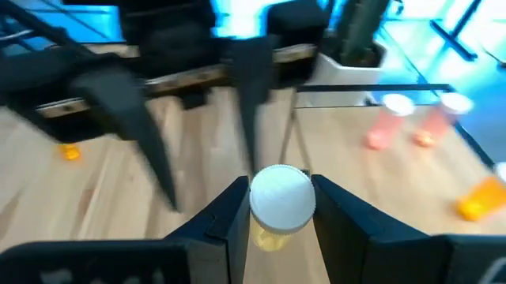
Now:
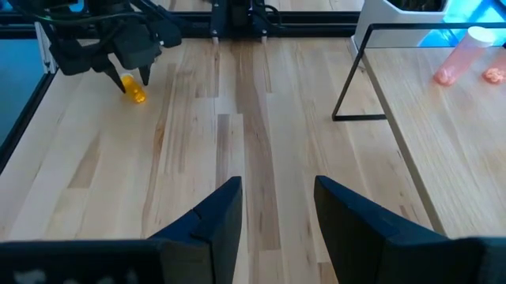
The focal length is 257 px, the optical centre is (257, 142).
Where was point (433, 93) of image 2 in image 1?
[362, 158]
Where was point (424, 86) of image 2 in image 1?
[353, 150]
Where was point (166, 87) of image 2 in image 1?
[105, 141]
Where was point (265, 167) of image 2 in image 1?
hidden
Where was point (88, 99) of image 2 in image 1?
[15, 155]
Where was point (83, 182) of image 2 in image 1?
out of view
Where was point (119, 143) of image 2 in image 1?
[38, 208]
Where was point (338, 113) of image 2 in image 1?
hidden
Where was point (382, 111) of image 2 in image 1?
hidden
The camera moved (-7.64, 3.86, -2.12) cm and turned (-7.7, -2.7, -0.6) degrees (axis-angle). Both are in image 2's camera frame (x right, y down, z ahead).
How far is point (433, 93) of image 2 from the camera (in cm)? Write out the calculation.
Same point in image 1: (362, 158)
Lens distortion: small
Without the rotation = (362, 158) rotated by (7.7, 2.7, 0.6) degrees = (376, 125)
Parallax in x = 376 - 433 = -57 px
Pixels from centre = 376 - 257 = 119 px
Depth = (focal length * move right - pixels from centre * move ahead) / parallax = (257 * (-7.64) - 119 * (-2.12)) / (-57) = (-1963.48 - (-252.28)) / (-57) = -1711.2 / (-57) = 30.0 cm
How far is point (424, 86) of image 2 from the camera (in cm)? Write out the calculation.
Same point in image 1: (353, 150)
Lens distortion: small
Without the rotation = (353, 150) rotated by (7.7, 2.7, 0.6) degrees = (368, 116)
Parallax in x = 368 - 424 = -56 px
Pixels from centre = 368 - 257 = 111 px
Depth = (focal length * move right - pixels from centre * move ahead) / parallax = (257 * (-7.64) - 111 * (-2.12)) / (-56) = (-1963.48 - (-235.32)) / (-56) = -1728.16 / (-56) = 30.9 cm
